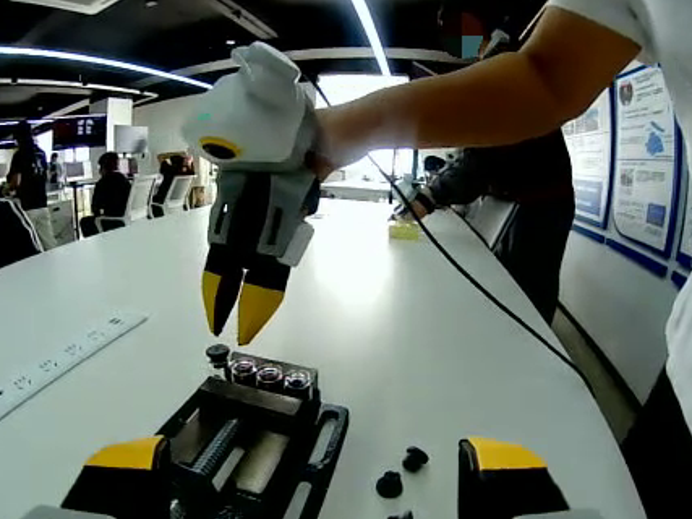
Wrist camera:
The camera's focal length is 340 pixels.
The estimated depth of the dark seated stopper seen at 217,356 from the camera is 24.0 cm.
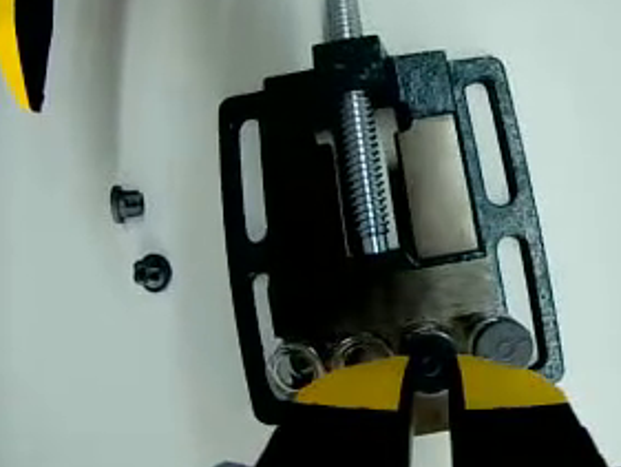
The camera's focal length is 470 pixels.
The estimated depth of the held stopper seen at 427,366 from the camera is 13.0 cm.
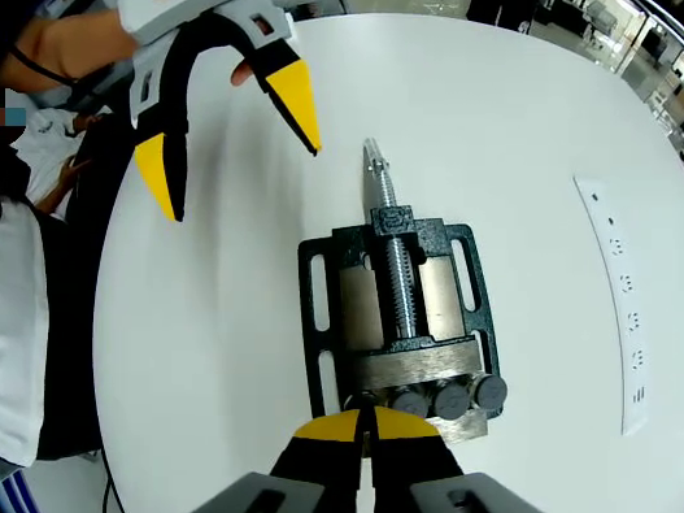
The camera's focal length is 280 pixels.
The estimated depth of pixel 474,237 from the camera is 19.9 cm.
